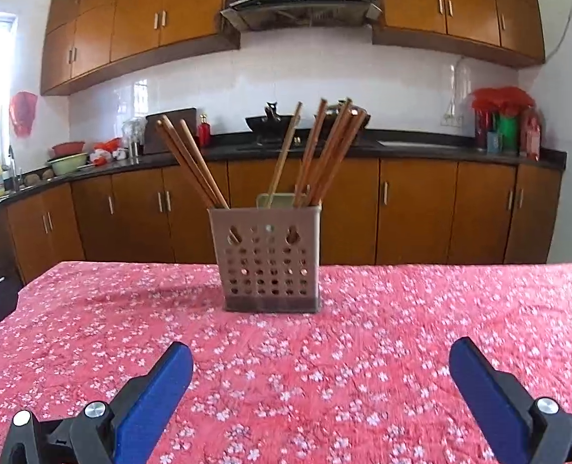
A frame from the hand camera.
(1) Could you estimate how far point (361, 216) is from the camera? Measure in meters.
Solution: roughly 1.53 metres
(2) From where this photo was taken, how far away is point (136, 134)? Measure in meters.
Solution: roughly 2.01 metres
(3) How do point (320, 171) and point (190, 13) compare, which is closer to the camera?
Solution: point (320, 171)
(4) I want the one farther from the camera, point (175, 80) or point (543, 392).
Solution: point (175, 80)
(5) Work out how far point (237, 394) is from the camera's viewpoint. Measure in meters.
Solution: roughly 0.26 metres
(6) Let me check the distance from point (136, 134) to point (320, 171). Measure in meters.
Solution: roughly 2.14 metres
